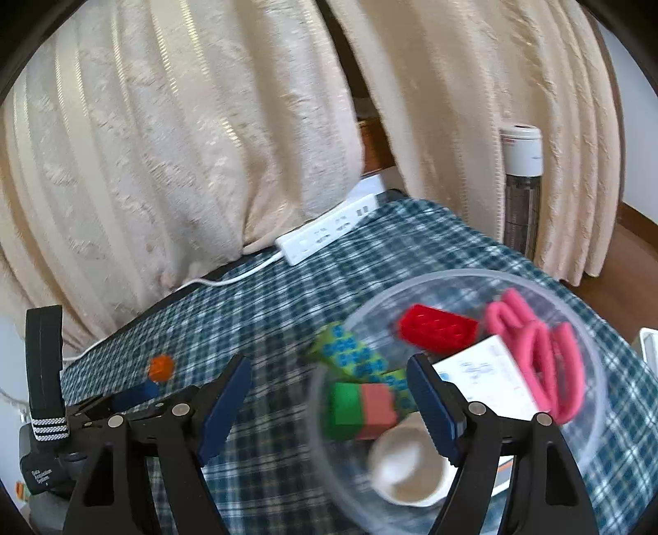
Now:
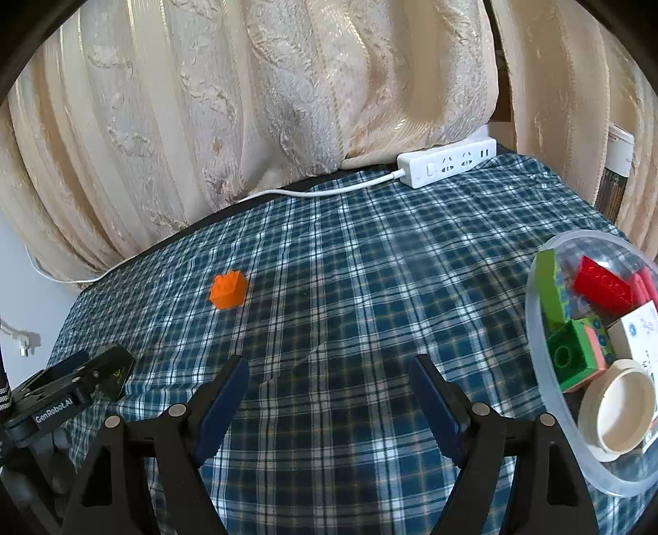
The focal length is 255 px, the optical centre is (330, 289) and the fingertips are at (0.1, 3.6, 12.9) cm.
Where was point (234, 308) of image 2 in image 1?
[165, 381]
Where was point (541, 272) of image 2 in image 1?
[316, 345]
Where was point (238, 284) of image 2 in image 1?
[165, 364]
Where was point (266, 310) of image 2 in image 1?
[182, 382]
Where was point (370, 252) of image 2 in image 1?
[245, 333]
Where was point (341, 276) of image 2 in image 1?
[224, 354]
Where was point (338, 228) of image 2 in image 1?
[231, 313]
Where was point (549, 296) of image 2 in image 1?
[330, 363]
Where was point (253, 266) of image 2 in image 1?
[178, 349]
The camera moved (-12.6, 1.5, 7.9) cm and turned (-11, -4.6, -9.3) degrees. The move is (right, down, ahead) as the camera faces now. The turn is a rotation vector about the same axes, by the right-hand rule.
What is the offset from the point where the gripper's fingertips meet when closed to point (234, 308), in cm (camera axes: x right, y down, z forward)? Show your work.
Match in image 1: (165, 381)
Lens distortion: too large to triangulate
Estimated depth ≈ 24.3 cm
Right of the camera ≈ -9.7 cm
Down from the camera ≈ 2.0 cm
From the fingertips = (right, down, depth) - fingertips = (-9.7, 2.0, 24.3) - (0.1, 3.6, 12.9) = (-9.8, -1.6, 11.4) cm
If I closed now, would that point be between the fingertips? no
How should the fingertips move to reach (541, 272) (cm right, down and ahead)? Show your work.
Match in image 1: (316, 345)
Lens distortion: too large to triangulate
Estimated depth ≈ 11.4 cm
Right of the camera ≈ 12.8 cm
Down from the camera ≈ -1.0 cm
From the fingertips = (right, down, depth) - fingertips = (12.8, -1.0, 11.4) - (0.1, 3.6, 12.9) = (12.7, -4.6, -1.5) cm
If I closed now, would that point be between the fingertips? no
